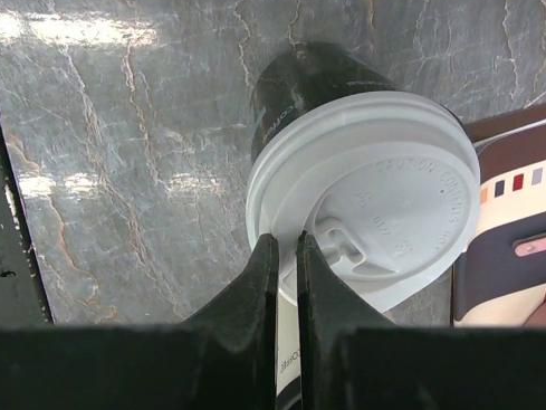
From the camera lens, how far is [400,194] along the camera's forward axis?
0.145 metres

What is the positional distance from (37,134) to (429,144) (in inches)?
7.74

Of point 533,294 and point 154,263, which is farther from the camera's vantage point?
point 533,294

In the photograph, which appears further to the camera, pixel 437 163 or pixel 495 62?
pixel 495 62

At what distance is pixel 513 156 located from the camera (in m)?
0.281

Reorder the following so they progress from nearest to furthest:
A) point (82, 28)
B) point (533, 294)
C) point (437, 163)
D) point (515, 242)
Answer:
point (437, 163) < point (82, 28) < point (515, 242) < point (533, 294)

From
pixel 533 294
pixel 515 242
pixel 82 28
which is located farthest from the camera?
pixel 533 294

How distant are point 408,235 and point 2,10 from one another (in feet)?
0.642

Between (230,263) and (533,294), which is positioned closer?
(230,263)

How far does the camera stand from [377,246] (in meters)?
0.159

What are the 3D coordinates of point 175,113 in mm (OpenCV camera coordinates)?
(-51, -49, 232)

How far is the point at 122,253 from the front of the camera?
11.29 inches

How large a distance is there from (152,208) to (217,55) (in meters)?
0.103

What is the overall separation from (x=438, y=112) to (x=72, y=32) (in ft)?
0.546

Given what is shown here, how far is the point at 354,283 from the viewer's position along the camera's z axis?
168 millimetres

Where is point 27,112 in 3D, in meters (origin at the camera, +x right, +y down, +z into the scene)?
(-0.123, -0.046, 0.221)

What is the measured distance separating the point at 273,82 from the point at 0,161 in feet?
0.491

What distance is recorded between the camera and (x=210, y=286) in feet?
1.043

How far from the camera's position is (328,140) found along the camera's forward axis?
13.4cm

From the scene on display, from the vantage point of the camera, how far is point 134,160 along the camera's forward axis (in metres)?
0.246

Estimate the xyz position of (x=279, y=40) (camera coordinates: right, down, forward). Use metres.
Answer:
(0.003, -0.082, 0.215)

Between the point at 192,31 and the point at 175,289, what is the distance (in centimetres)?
18.2

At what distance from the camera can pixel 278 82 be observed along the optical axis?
212 millimetres
